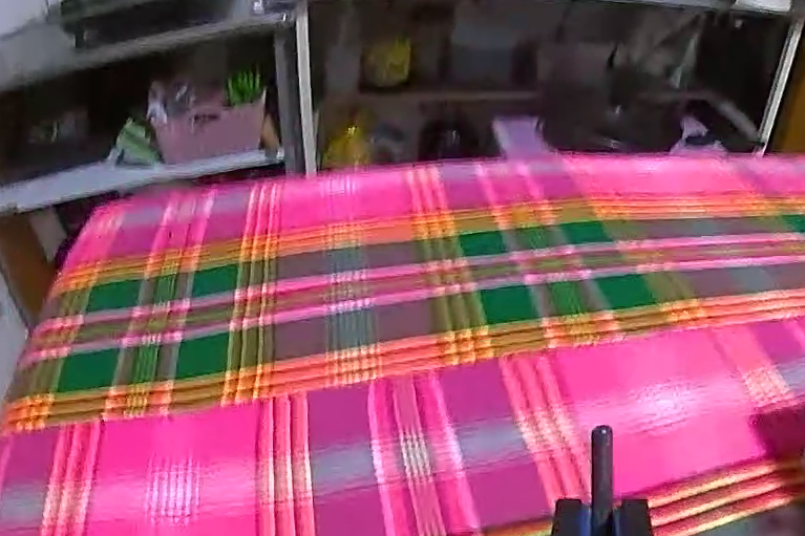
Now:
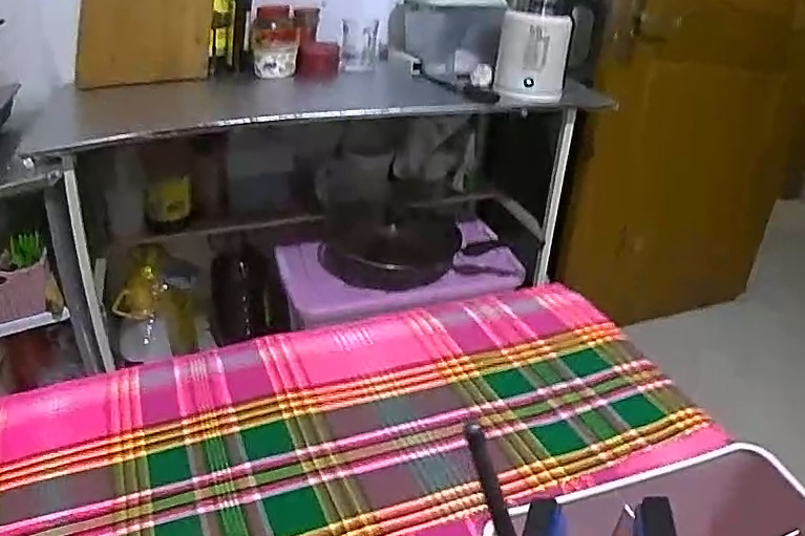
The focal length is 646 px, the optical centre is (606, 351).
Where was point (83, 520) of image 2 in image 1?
[388, 280]
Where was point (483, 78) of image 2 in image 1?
out of view
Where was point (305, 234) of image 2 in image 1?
[522, 110]
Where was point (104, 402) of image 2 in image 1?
[402, 186]
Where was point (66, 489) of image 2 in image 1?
[361, 255]
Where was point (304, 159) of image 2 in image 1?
[527, 40]
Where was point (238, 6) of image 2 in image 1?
out of view
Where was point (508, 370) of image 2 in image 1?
[797, 213]
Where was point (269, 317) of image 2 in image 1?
hidden
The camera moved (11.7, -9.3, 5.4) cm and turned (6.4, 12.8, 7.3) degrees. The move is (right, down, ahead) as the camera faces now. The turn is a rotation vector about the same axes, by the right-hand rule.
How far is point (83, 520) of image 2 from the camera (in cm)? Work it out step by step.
Match in image 1: (388, 280)
Lens distortion: too large to triangulate
Estimated depth ≈ 31.7 cm
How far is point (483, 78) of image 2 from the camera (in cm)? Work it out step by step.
Match in image 1: out of view, so can't triangulate
Estimated depth ≈ 124.9 cm
